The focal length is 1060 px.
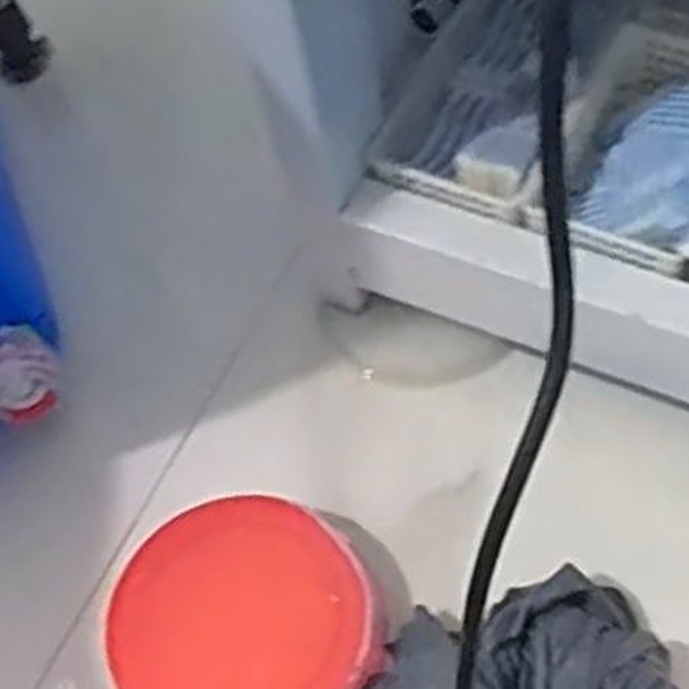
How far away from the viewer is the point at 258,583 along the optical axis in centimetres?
47.4

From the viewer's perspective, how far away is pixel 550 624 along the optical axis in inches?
17.01

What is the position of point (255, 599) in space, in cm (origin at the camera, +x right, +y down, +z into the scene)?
(-4.0, 11.5, 47.1)

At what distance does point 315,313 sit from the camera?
0.56 metres

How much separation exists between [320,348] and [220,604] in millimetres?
149

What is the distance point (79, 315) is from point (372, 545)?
0.20m

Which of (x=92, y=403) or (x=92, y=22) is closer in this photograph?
(x=92, y=403)

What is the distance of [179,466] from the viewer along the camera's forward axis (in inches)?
21.21

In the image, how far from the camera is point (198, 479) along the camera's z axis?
0.54 meters

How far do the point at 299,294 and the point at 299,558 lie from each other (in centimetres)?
15.3

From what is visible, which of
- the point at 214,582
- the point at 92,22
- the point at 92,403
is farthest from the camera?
the point at 92,22

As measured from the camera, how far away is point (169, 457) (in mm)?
542

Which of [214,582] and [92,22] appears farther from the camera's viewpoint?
[92,22]

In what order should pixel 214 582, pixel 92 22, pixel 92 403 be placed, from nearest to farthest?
pixel 214 582
pixel 92 403
pixel 92 22

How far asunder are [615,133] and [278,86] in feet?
0.57

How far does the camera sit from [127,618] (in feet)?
1.57

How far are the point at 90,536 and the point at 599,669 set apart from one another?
0.860ft

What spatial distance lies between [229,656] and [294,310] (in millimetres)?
189

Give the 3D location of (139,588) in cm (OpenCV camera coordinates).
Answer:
(-9.3, 11.2, 48.1)

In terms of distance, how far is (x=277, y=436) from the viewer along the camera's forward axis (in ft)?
1.78

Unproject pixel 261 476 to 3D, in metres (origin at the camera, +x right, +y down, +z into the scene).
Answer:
(-0.041, 0.067, 0.532)

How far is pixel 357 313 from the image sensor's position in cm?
55.7
